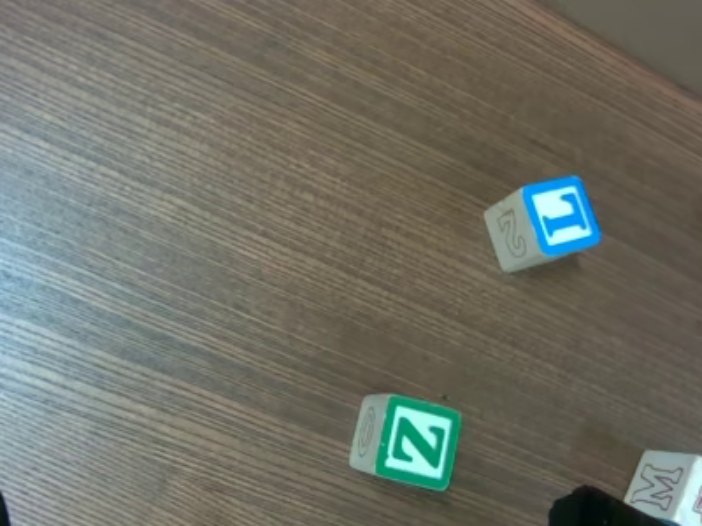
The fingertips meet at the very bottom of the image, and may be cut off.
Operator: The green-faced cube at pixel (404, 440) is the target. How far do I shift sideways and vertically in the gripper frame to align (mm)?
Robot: The sideways and vertical offset from the gripper's axis to the green-faced cube at pixel (404, 440) is 42 millimetres to the right and 60 millimetres down.
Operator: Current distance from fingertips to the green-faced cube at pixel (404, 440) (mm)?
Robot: About 121 millimetres from the green-faced cube at pixel (404, 440).
